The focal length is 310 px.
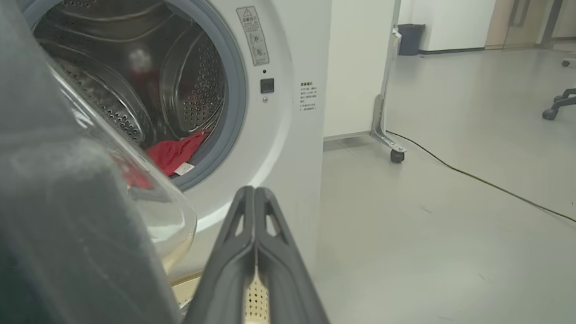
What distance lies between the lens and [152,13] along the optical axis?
0.492m

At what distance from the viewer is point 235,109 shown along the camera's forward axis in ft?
1.276

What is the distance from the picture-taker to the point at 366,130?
113.8cm

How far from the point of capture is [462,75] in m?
1.948

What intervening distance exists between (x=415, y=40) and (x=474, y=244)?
1.874 meters

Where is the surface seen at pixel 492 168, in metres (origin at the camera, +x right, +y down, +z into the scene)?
(0.637, 0.016, 1.057)

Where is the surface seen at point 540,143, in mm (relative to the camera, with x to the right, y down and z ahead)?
(923, -69, 1237)

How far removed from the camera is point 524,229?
2.680ft

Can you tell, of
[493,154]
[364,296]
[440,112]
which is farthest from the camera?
[440,112]

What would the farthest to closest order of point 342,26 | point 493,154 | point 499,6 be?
point 499,6
point 493,154
point 342,26

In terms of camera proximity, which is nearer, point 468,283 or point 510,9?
point 468,283

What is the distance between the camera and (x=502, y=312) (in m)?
0.617

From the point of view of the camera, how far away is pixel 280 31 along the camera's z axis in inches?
13.70

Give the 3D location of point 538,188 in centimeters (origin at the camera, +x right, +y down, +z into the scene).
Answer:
(71.3, 7.5, 97.2)

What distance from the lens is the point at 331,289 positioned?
0.617m

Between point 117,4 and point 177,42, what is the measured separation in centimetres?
11.7

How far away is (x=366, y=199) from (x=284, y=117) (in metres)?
0.535

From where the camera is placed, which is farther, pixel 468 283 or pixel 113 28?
pixel 468 283

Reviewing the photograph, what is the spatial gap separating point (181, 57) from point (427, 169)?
2.649 feet

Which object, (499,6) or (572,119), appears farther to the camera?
(499,6)

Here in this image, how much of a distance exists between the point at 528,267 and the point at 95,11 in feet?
3.173

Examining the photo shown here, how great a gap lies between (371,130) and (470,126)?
0.476 metres

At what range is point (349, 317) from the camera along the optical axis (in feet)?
1.878
